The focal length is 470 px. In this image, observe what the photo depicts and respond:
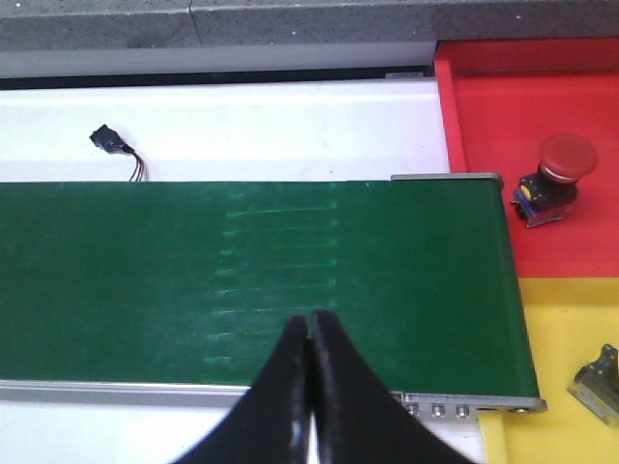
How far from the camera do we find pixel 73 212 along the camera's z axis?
1.140 feet

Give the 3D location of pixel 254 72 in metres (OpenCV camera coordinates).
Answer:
(-0.061, -0.157, 0.501)

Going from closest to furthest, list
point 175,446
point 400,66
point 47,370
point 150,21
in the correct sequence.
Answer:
point 47,370 < point 175,446 < point 150,21 < point 400,66

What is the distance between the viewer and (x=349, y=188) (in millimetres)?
337

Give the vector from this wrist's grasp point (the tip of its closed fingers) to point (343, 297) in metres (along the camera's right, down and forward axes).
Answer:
(0.019, 0.016, 0.181)

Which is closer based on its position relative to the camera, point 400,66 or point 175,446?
point 175,446

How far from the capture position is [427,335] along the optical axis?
0.924 feet

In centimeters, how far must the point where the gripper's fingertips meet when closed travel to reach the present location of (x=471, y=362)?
18.5

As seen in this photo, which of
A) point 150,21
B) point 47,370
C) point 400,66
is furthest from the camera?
point 400,66

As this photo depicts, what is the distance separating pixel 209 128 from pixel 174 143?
37 mm

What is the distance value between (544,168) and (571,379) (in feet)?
0.473

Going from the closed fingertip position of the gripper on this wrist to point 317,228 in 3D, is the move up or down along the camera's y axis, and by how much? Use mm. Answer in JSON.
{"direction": "up", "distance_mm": 27}

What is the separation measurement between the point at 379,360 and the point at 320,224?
0.098m

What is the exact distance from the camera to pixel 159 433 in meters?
0.331

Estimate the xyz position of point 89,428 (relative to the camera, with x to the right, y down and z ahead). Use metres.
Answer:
(-0.157, 0.146, 0.336)

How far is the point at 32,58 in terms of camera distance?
49.1 centimetres

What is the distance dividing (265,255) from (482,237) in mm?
143

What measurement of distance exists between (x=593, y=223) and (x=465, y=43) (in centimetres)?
19.0

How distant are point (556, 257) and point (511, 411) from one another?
149 millimetres

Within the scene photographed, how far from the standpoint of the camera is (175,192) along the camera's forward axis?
0.349 meters

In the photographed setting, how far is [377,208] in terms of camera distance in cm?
32.7

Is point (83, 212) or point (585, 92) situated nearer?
point (83, 212)

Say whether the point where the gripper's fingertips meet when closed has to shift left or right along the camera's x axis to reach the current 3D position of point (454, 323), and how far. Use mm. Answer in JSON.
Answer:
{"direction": "right", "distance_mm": 84}

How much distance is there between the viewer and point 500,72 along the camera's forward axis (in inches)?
18.06

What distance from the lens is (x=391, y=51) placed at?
45.7cm

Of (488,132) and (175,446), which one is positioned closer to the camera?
(175,446)

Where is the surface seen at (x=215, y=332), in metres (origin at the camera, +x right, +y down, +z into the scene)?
(-0.060, 0.068, 0.294)
